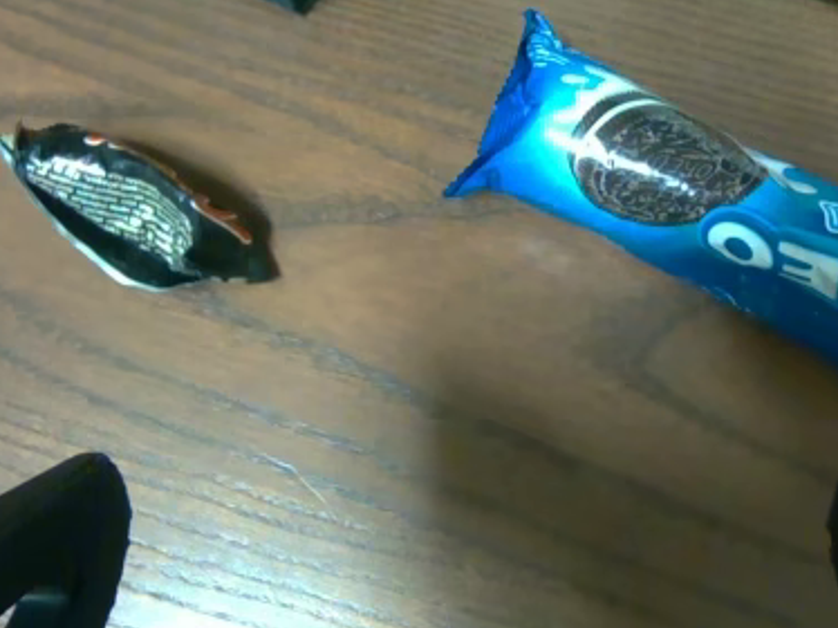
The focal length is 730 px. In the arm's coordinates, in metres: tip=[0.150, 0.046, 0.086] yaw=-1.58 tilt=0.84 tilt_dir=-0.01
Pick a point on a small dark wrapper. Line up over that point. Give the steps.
Small dark wrapper: at (160, 238)
Spot straight below the gripper: (474, 538)
Gap right in the picture ≈ -0.082 m
Gap up in the picture ≈ 0.070 m
Picture right, in the arm's axes = (cos(yaw), sin(yaw)) = (cos(-1.58), sin(-1.58)) = (-0.009, -1.000)
Picture up, in the arm's axes = (-sin(yaw), cos(yaw)) = (1.000, -0.009)
Move = gap right · picture right + gap up · picture up = -0.082 · (-0.009, -1.000) + 0.070 · (1.000, -0.009) = (0.071, 0.081) m
Target = tip + move = (0.150, 0.046) + (0.071, 0.081) = (0.221, 0.127) m
Length of the move = √(0.071² + 0.081²) = 0.108 m
Already lined up (within 0.02 m)? 0.108 ≥ 0.02, so no
